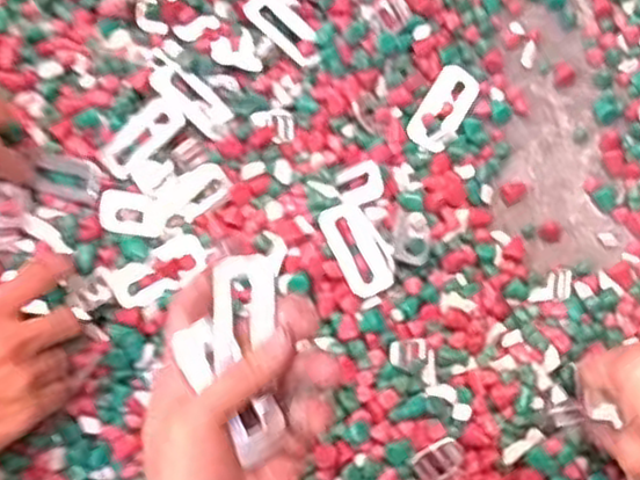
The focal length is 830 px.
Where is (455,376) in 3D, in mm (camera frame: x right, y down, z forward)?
(82, 83, 503)

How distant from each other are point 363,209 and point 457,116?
0.095 metres

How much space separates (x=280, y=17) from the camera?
0.569 m

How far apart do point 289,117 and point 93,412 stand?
22.6 cm

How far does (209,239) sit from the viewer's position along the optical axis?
0.552 meters

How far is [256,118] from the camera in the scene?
57.0cm

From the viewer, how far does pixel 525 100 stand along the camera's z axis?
553 mm

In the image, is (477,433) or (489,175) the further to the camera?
(489,175)

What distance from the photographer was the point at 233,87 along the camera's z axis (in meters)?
0.576

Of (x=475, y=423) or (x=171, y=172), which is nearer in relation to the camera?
(x=475, y=423)

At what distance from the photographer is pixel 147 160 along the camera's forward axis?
0.557m

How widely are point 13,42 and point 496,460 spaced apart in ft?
1.377

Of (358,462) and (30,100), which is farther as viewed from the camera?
(30,100)

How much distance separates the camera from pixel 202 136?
56.8 centimetres

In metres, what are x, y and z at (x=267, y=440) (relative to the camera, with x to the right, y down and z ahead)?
(-0.022, 0.087, 0.373)

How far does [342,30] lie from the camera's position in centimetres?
56.9

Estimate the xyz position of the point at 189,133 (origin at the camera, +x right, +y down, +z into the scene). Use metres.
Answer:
(-0.085, -0.070, 0.566)

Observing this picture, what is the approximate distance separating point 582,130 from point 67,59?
0.347 meters

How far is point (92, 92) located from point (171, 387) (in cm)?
27.0

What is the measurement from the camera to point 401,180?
21.20 inches

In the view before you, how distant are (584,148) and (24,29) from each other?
38.7 cm
